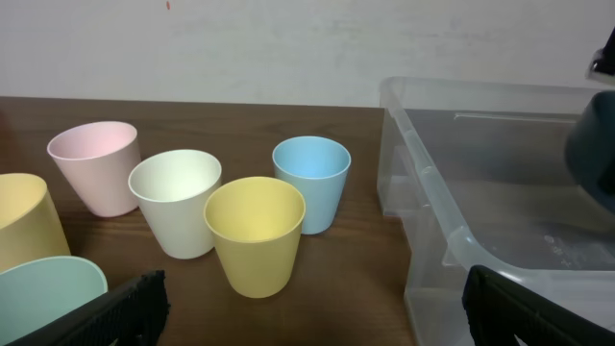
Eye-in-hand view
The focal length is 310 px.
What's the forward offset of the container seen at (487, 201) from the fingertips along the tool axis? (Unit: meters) 0.262
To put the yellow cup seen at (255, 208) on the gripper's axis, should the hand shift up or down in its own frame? down
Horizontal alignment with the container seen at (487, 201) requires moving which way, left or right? right
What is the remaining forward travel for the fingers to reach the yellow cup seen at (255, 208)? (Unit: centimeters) 16.6
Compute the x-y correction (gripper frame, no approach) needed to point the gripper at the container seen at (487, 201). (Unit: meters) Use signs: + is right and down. 0.222, 0.129
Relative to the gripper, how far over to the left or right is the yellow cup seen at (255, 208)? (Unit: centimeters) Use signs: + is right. -4.8
